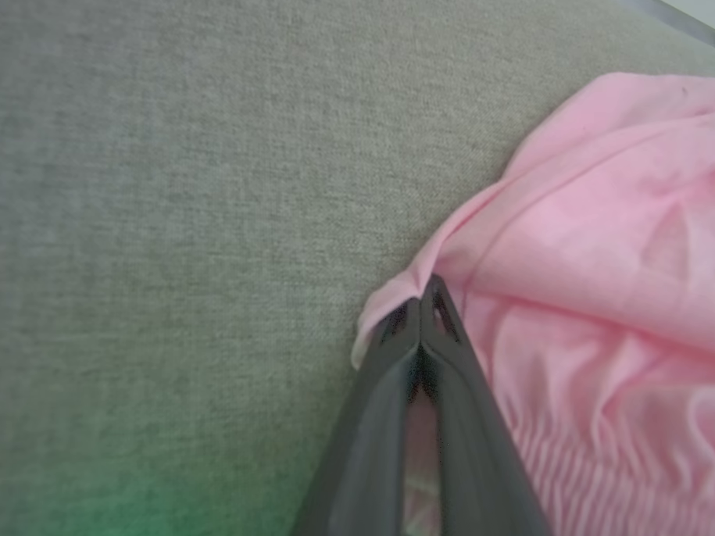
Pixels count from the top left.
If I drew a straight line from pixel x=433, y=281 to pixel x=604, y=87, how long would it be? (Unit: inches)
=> The distance is about 4.8 in.
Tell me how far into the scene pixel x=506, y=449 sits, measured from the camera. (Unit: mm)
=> Approximately 58 mm.
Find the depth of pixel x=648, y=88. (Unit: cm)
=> Its depth is about 15.0 cm.
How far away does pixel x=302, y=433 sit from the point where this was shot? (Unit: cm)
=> 8.1 cm.
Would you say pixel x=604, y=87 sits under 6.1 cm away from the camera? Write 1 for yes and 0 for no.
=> 0
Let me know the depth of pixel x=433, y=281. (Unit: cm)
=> Around 9.5 cm.
